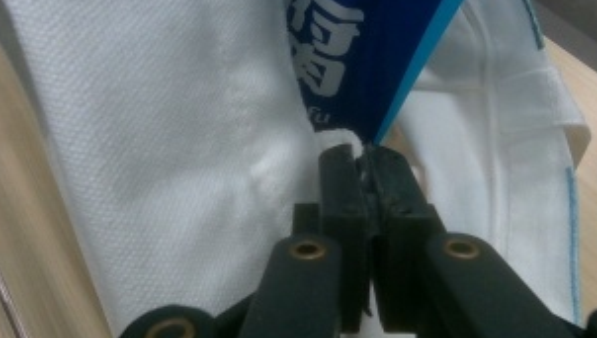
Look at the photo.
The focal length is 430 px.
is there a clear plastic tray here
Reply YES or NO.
NO.
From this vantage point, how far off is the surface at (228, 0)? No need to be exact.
11cm.
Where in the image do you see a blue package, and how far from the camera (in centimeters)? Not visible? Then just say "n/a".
(364, 2), 12cm
